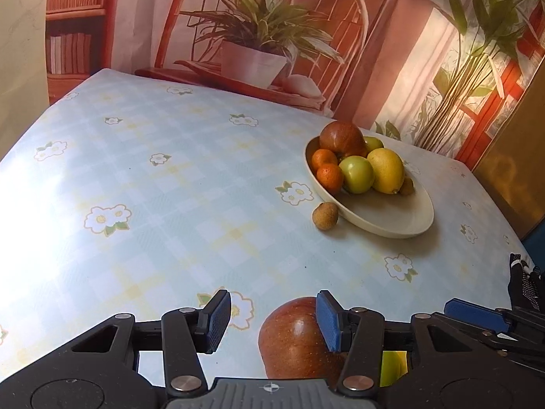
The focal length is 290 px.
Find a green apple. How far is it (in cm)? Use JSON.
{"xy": [357, 173], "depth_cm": 33.0}
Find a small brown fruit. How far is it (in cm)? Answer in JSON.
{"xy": [325, 215], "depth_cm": 29.4}
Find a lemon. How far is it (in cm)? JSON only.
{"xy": [386, 170], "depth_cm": 34.8}
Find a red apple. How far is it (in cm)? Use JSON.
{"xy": [342, 137], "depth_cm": 35.5}
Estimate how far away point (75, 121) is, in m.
0.32
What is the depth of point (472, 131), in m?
0.65
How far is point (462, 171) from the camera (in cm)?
59.4
